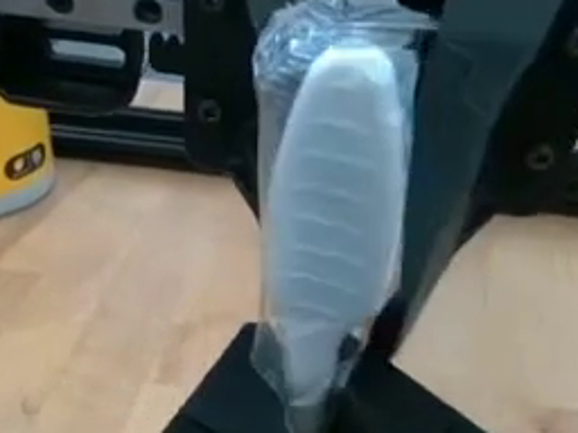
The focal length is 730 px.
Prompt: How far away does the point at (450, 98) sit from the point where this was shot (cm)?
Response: Around 11.0 centimetres.

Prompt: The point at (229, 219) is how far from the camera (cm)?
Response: I'd say 53.1 centimetres.

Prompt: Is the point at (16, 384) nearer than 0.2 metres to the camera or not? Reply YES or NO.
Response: NO

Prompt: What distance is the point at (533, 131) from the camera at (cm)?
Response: Approximately 14.1 centimetres.

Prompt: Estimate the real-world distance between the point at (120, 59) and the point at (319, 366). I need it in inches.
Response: About 4.4 inches apart.

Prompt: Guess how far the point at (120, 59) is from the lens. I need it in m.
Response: Depth: 0.173 metres.

